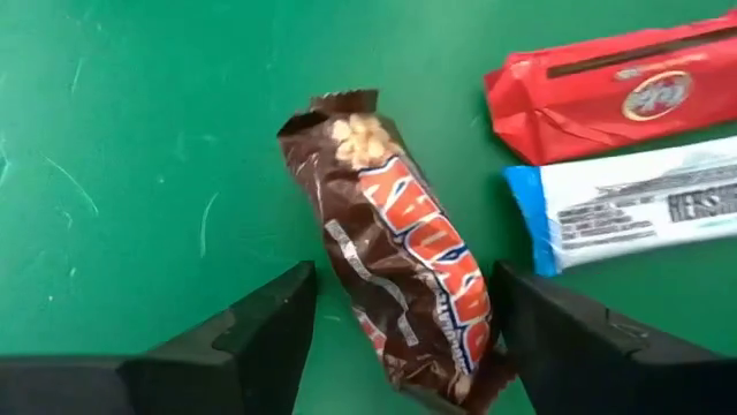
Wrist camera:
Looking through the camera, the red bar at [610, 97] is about 10.7 centimetres away.
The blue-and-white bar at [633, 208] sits 10.7 centimetres from the camera.
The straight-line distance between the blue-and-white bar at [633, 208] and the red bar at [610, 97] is 3.3 centimetres.
